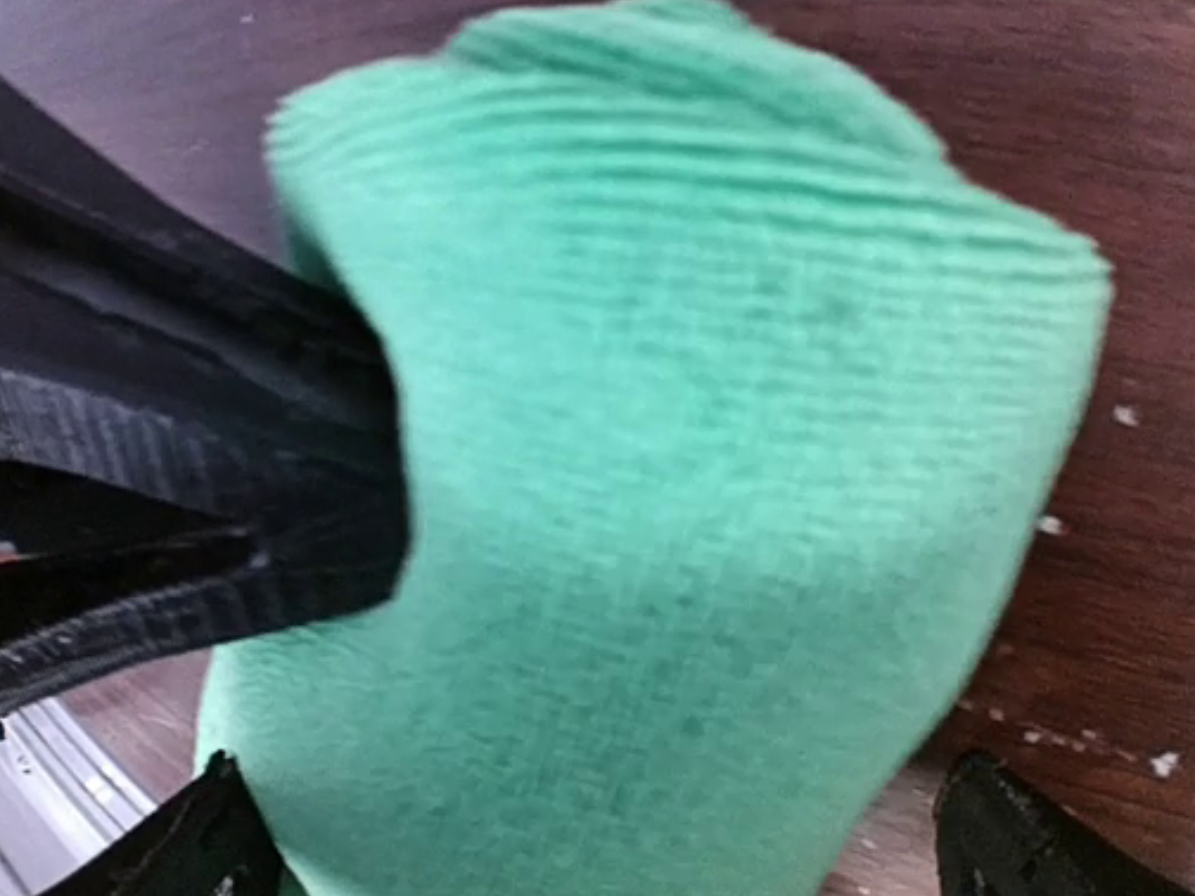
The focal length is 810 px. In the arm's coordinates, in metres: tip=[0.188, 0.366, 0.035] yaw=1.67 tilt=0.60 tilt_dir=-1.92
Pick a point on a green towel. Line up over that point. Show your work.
Green towel: pixel (745, 375)
Spot straight below the gripper: (603, 814)
Error right in the picture ≈ 0.022 m
Error up in the picture ≈ 0.059 m
Picture right, in the arm's axes = (cos(yaw), sin(yaw)) = (cos(1.67), sin(1.67)) = (-0.099, 0.995)
Picture up, in the arm's axes = (-sin(yaw), cos(yaw)) = (-0.995, -0.099)
Move = error right * picture right + error up * picture up = 0.022 * (-0.099, 0.995) + 0.059 * (-0.995, -0.099) = (-0.061, 0.016) m
Goal = tip + move = (0.188, 0.366) + (-0.061, 0.016) = (0.127, 0.382) m
Length of the move = sqrt((-0.061)^2 + 0.016^2) = 0.063 m
Lined up before moving (within 0.02 m)? 0.063 >= 0.02, so no
